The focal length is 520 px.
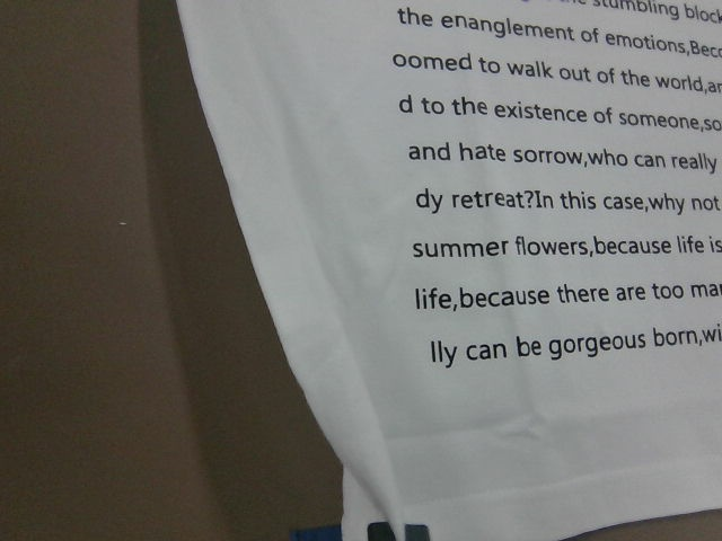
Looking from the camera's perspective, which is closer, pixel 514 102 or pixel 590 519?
pixel 590 519

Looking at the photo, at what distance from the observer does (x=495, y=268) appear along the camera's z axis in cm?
23.7

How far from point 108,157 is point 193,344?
81 millimetres

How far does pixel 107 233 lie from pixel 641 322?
9.43 inches

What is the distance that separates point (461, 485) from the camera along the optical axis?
21.5 centimetres

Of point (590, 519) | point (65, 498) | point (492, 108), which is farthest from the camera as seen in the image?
point (492, 108)

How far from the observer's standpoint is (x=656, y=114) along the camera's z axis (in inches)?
10.86

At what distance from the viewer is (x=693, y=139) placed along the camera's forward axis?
0.916 ft

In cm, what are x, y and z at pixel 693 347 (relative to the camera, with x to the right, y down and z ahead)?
(16.2, 3.6, 25.6)

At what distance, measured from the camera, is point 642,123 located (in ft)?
0.894

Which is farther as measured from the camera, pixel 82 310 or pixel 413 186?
pixel 413 186

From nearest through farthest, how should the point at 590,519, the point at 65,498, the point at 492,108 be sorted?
the point at 65,498 < the point at 590,519 < the point at 492,108

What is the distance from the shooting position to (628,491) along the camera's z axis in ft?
0.764

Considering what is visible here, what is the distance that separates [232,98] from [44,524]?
0.173 metres

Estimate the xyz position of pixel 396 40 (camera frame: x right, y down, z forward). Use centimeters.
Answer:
(1.6, -10.9, 24.5)

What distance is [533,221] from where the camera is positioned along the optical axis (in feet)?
0.806

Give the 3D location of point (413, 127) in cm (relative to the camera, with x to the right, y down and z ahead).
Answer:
(2.4, -6.7, 23.9)

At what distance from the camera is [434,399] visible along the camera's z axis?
0.219 meters

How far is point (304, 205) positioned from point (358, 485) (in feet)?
0.366

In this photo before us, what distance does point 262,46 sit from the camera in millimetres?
228

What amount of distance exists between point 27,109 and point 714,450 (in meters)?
0.334

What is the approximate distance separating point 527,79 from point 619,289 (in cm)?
11.2

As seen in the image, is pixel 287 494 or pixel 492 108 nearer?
pixel 287 494
